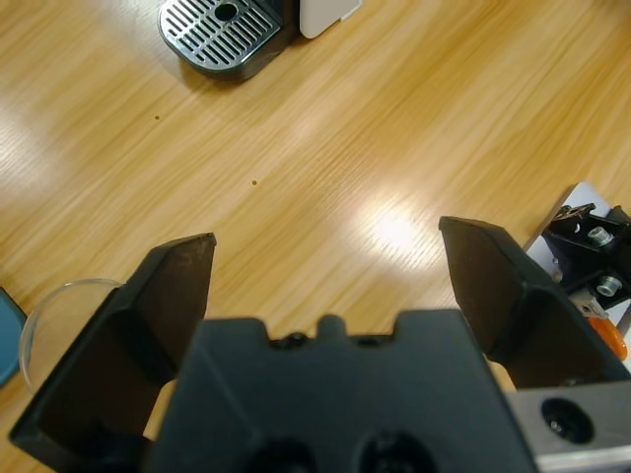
The camera is separated from the spot at [306, 325] by 0.246 m.
The range from the camera to the spot at [35, 100] is 0.239 m.
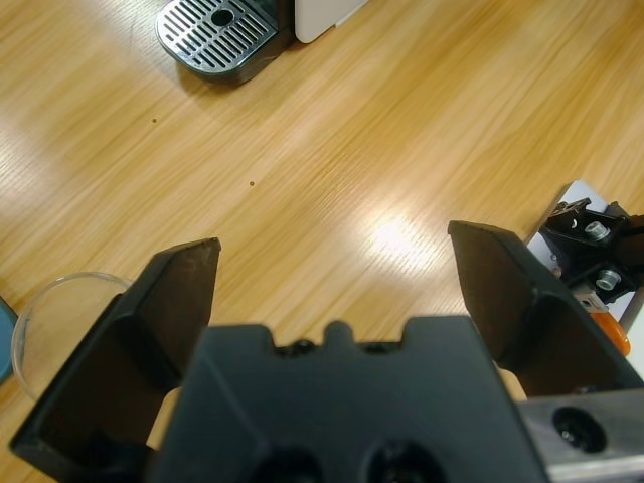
The camera is separated from the spot at [86, 311] by 0.229 m.
The range from the camera to the spot at [412, 409] is 0.044 m.
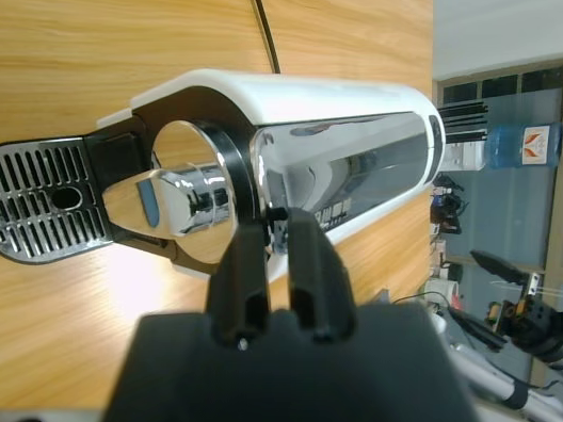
The camera is separated from the drip tray located at [29, 200] by 0.210 m.
The range from the camera to the spot at [17, 290] is 0.226 m.
